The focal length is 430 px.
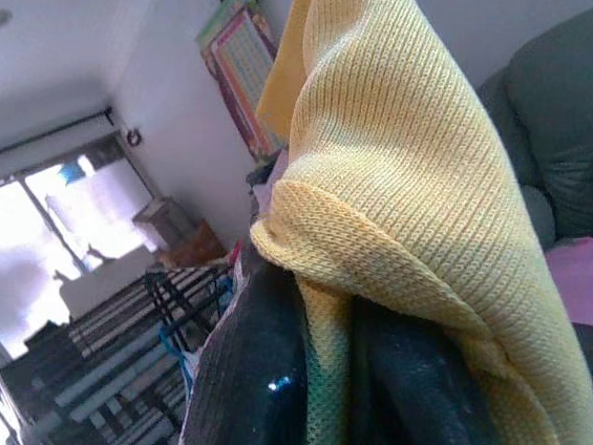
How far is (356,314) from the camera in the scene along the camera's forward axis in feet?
0.212

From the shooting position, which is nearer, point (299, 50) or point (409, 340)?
point (409, 340)

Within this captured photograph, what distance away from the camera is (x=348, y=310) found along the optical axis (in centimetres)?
6.5

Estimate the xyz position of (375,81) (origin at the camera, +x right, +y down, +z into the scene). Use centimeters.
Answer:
(1.5, -2.8, 8.4)

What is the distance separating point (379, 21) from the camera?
0.295 ft

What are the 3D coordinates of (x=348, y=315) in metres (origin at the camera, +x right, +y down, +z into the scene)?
(0.008, 0.014, 0.064)

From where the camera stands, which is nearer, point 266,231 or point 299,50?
point 266,231

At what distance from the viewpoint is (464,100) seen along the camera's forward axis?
0.257ft

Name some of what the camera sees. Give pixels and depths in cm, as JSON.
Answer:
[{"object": "yellow fabric", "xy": [399, 171], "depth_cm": 7.2}]

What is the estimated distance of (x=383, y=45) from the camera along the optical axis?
0.283 feet

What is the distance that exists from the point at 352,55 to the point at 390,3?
0.015m

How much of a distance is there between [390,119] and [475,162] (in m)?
0.018

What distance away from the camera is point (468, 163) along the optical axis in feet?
0.233

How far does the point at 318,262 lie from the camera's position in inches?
2.52

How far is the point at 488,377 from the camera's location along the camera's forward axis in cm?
6.5
